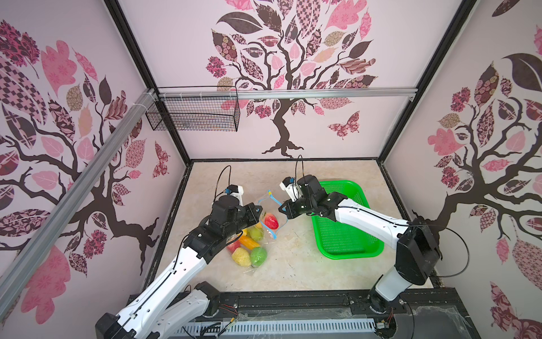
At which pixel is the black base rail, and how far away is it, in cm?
(423, 313), 74.1 cm
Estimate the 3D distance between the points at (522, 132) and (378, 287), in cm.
59.0
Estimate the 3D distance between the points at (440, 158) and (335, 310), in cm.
73.0
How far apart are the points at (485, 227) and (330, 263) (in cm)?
53.2
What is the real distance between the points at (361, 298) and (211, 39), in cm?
113.6
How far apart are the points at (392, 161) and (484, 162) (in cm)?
56.3
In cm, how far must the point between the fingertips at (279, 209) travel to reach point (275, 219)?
4.6
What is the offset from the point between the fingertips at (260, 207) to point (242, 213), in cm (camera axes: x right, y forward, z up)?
-5.0, -10.5, -0.3
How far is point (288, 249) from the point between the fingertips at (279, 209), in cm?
20.6
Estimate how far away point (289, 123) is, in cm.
109.9
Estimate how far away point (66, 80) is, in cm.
55.1
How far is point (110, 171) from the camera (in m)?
0.70
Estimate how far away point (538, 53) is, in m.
0.53
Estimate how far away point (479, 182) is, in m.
0.68
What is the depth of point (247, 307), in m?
0.77
